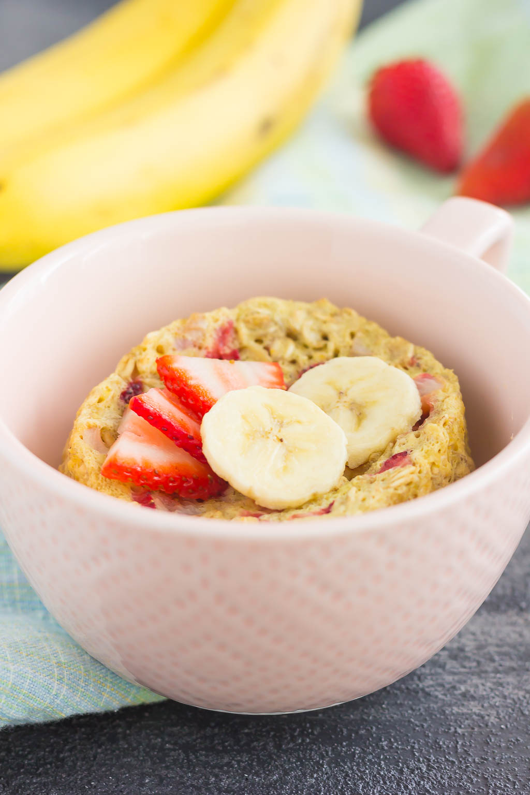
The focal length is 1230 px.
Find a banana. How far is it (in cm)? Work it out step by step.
Position in the image: (273, 445)
Endpoints: (203, 420), (342, 472)
Size in pixels = sqrt((342 - 203)^2 + (472 - 420)^2) = 148 px
Real size: about 2.9 cm
Depth = focal length * real size / size in pixels = 1230 * 2.9 / 148 = 24.1 cm
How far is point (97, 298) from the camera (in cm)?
27.7
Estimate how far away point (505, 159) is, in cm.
42.6
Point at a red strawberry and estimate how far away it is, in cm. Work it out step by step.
Position in the image: (214, 378)
Endpoints: (163, 379), (282, 376)
Size in pixels = sqrt((282 - 163)^2 + (379 - 376)^2) = 119 px
Real size: about 2.5 cm
Depth = focal length * real size / size in pixels = 1230 * 2.5 / 119 = 25.8 cm
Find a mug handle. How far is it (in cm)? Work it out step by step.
Position in the image: (473, 229)
Endpoints: (435, 213), (511, 245)
Size in pixels = sqrt((511 - 435)^2 + (245 - 213)^2) = 82 px
Real size: about 1.9 cm
Depth = focal length * real size / size in pixels = 1230 * 1.9 / 82 = 28.5 cm
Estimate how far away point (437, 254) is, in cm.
27.6
